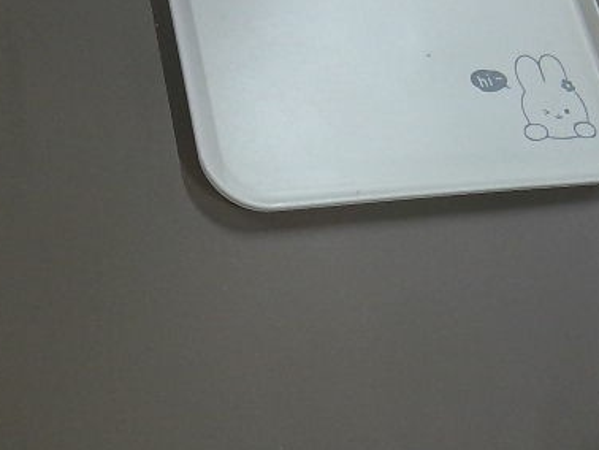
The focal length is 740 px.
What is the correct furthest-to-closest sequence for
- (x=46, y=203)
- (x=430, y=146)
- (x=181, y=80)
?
(x=430, y=146) → (x=181, y=80) → (x=46, y=203)

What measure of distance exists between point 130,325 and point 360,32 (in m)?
0.229

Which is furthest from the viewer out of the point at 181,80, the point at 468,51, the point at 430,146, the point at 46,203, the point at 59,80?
the point at 468,51

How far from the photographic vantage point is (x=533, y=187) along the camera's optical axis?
448 mm

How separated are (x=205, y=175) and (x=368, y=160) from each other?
98 millimetres

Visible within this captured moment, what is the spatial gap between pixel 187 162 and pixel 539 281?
0.711 ft

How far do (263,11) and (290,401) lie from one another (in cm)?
22.4

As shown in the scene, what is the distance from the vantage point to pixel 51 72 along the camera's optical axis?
1.226ft

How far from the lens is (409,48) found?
1.514 ft

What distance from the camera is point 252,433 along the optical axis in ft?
1.132

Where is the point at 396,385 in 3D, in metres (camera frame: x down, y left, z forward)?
(0.083, -0.050, 0.379)

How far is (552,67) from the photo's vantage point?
50.0 cm

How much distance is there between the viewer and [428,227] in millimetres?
420

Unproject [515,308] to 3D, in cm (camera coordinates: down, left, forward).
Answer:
(4.8, -12.4, 42.2)

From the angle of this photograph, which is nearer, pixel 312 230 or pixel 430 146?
pixel 312 230

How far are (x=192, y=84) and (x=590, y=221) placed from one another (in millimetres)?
261

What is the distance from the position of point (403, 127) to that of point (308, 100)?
60mm

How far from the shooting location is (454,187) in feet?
1.409

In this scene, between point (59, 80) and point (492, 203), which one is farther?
point (492, 203)

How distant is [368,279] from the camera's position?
1.297 ft

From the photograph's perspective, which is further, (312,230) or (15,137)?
(312,230)

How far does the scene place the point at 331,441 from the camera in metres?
0.357

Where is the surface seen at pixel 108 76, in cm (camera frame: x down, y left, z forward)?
(-7.6, 9.8, 38.4)
